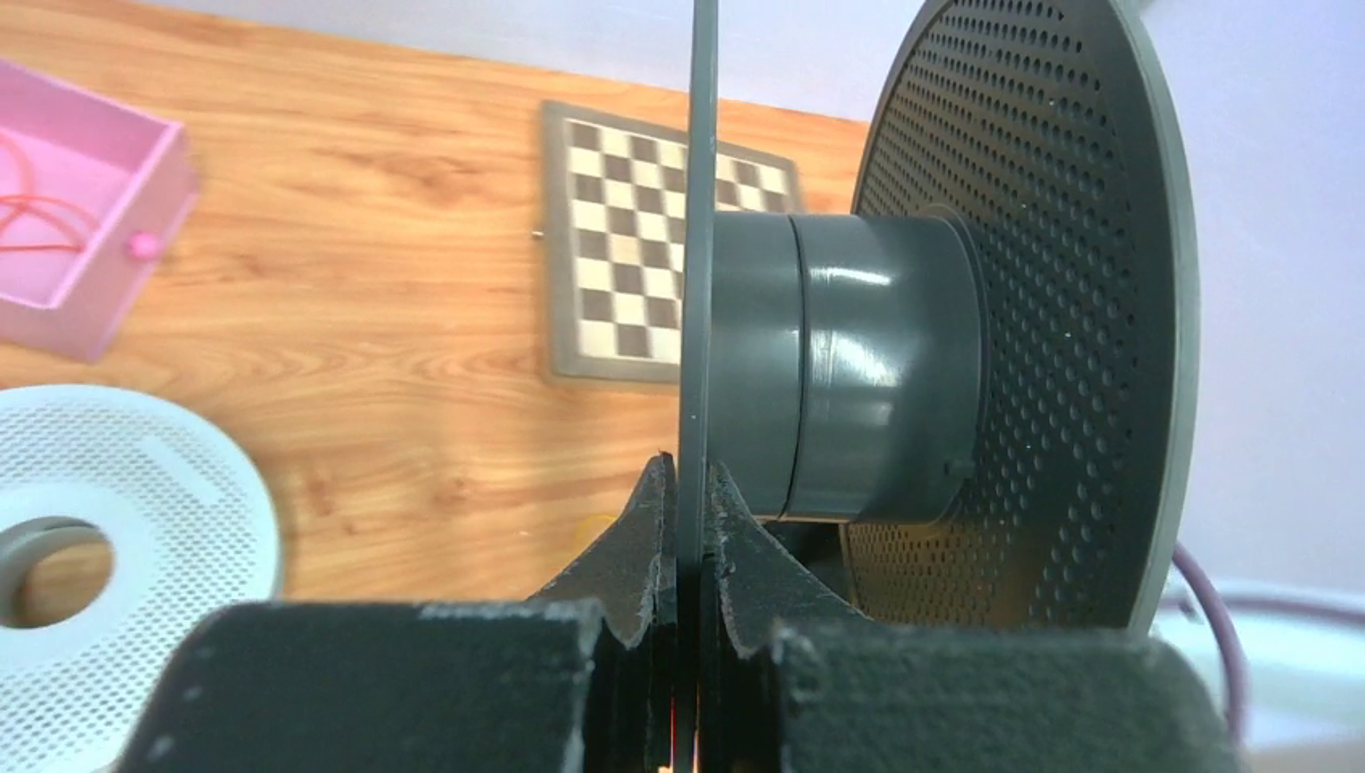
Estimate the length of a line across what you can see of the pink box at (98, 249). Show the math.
True size ≈ 16.5 cm
Edge pixels: (98, 97), (98, 356)
Apparent size = 356 − 97 = 259 px
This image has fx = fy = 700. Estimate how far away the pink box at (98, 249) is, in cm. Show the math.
Distance = focal length × true size ÷ apparent size = 700 × 16.5 ÷ 259 = 44.6 cm
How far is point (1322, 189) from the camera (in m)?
0.663
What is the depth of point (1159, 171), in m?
0.099
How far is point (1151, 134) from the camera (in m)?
0.102
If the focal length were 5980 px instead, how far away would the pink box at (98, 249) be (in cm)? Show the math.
Distance = focal length × true size ÷ apparent size = 5980 × 16.5 ÷ 259 = 381.0 cm
